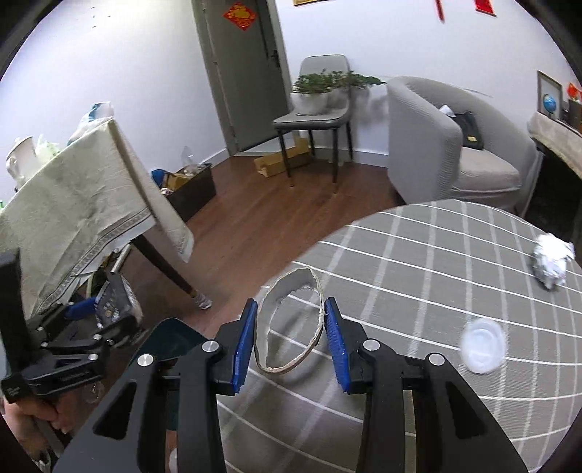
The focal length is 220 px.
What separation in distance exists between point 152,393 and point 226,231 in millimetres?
1162

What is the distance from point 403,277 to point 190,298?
2.925 feet

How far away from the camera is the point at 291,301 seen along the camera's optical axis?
0.169 m

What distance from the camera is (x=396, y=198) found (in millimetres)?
1142

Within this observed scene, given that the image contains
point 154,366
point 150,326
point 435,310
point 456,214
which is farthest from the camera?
point 150,326

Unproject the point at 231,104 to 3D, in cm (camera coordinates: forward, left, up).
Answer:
(190.5, 60.5, 145.2)

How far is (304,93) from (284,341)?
1262 millimetres

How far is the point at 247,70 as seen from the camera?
179.1 cm

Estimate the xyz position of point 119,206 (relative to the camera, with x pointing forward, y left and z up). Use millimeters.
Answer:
(397, 392, 89)

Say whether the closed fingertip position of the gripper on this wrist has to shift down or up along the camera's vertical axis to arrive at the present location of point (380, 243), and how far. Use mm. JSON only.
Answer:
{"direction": "up", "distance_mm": 38}

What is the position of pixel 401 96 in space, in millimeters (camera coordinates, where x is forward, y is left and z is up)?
(678, -449, 607)

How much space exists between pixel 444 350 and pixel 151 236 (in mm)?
1577

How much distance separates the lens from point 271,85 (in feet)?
6.767

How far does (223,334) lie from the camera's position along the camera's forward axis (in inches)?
3.39

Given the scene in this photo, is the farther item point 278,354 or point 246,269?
point 246,269

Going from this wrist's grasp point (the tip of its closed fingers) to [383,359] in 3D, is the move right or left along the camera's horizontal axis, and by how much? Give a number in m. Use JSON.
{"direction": "right", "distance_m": 0.030}

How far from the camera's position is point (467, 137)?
774mm

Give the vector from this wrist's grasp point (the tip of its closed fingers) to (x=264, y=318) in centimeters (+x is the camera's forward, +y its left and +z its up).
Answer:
(0.2, 1.7, -0.8)

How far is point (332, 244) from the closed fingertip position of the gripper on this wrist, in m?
0.095

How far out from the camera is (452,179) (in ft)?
2.024

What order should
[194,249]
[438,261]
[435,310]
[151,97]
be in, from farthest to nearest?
[151,97] > [194,249] > [438,261] > [435,310]

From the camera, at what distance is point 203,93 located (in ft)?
5.390

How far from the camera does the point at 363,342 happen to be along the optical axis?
7.4 centimetres

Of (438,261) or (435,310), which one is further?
(438,261)

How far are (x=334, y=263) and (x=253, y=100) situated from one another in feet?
8.130

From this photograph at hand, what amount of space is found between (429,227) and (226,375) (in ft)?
0.734

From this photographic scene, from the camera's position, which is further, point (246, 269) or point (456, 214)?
point (246, 269)
